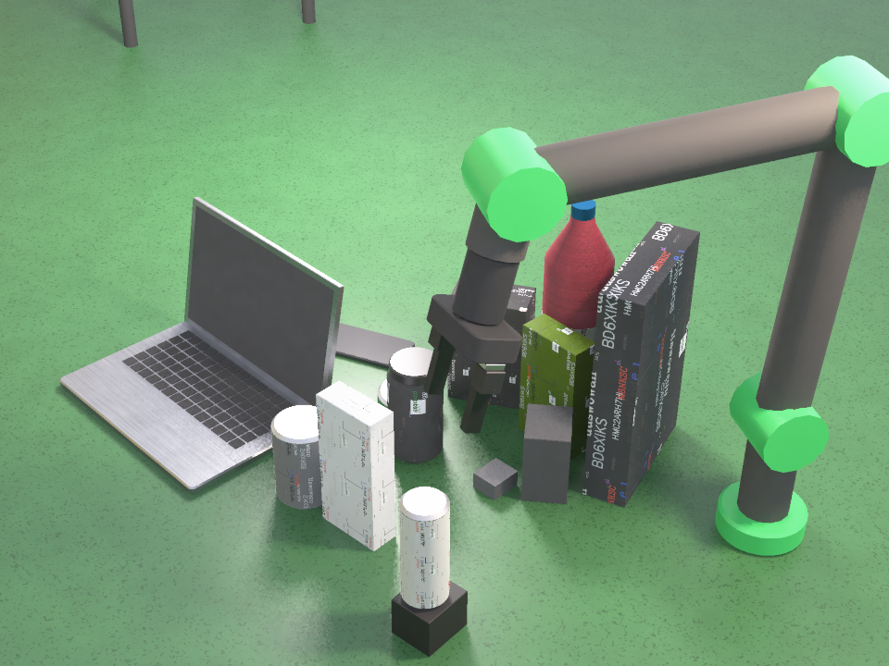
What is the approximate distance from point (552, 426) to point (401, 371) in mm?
196

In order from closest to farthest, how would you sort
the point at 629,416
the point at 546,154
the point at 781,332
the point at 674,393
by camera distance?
the point at 546,154
the point at 781,332
the point at 629,416
the point at 674,393

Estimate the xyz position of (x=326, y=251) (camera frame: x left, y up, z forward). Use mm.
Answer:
(187, 130, 2212)

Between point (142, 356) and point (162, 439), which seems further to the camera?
point (142, 356)

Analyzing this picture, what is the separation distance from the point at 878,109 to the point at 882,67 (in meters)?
1.578

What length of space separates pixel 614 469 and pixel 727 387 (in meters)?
0.308

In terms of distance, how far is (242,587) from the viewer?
1.598 meters

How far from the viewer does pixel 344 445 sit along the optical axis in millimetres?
1593

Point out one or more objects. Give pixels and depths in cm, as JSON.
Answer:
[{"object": "box", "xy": [430, 621], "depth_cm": 148.6}]

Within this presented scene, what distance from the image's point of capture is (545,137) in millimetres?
2545

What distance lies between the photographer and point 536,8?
10.042ft

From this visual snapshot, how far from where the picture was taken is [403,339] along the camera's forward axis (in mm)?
1995

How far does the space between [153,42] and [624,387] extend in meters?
1.656

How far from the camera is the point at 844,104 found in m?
1.345

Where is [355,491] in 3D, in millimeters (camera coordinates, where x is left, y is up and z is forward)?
(103, -184, 1620)

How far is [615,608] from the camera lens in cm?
157.5

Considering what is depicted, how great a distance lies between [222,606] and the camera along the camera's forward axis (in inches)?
61.96

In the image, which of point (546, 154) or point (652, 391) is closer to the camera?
point (546, 154)
